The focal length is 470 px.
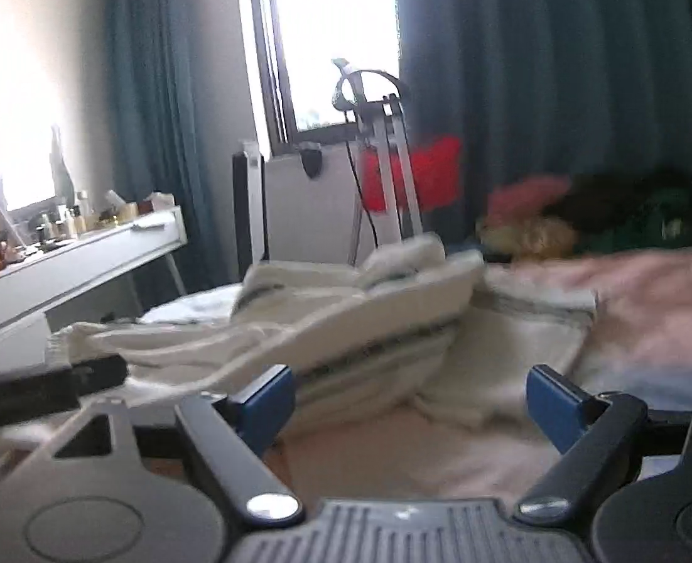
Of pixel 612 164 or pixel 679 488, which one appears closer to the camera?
pixel 679 488

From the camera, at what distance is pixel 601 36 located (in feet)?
3.954

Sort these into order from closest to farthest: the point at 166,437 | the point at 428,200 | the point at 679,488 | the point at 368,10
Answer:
1. the point at 679,488
2. the point at 166,437
3. the point at 428,200
4. the point at 368,10

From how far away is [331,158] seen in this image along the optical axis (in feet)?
5.896

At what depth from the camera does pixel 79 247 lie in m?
1.380

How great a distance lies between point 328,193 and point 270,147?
1.147 feet

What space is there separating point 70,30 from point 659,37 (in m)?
2.561

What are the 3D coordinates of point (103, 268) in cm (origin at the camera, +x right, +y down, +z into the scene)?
(-85.1, -4.0, 148.2)

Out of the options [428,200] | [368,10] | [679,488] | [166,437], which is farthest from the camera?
[368,10]

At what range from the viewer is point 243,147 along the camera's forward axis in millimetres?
1180

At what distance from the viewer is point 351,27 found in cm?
165.7

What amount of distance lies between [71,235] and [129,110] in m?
0.685

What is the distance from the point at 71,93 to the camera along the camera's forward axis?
1.868m

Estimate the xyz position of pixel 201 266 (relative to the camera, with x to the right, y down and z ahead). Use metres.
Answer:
(-0.630, -0.062, 1.975)

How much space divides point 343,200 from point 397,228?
65.9 cm

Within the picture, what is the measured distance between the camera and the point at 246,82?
1816 millimetres

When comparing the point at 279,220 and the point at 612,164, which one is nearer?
the point at 612,164

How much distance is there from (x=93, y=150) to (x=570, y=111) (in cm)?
210.1

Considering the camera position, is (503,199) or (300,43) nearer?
(503,199)

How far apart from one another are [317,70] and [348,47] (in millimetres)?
161

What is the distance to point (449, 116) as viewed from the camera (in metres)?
1.506

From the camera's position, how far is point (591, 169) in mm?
1357

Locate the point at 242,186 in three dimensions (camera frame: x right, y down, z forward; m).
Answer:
(-0.281, -0.250, 1.211)
